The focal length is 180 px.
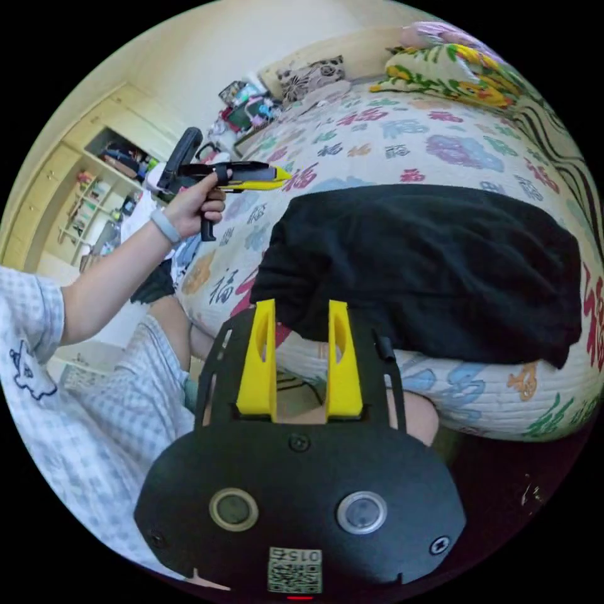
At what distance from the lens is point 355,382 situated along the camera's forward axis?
6.8cm

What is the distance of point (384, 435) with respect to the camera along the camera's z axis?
44mm

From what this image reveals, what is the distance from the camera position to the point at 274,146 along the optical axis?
2.131ft

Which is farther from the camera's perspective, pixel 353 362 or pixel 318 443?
pixel 353 362

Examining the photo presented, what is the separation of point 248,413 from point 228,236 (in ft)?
1.828

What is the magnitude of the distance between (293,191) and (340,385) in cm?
47.2

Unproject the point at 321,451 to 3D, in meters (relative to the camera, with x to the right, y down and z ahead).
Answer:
(0.006, 0.043, 0.042)

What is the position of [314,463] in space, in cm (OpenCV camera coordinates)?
(0.4, 4.6, 3.9)

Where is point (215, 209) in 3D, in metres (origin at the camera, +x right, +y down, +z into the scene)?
(-0.146, -0.165, 0.257)

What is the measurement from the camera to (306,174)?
40.5 centimetres

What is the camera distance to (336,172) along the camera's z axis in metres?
0.347

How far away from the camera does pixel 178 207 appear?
219mm

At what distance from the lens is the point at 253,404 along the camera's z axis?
0.199ft

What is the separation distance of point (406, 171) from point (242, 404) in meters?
0.422

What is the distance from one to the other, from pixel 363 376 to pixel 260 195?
0.596 metres

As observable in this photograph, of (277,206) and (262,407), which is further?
(277,206)

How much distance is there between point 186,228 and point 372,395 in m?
0.333

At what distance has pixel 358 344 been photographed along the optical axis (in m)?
0.084

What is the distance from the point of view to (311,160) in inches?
16.70

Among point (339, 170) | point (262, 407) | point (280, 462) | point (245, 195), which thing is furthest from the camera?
point (245, 195)

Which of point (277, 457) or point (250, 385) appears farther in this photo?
point (250, 385)

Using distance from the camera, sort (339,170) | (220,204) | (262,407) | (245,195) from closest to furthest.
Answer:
(262,407) → (220,204) → (339,170) → (245,195)

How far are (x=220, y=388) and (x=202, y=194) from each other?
0.965 feet
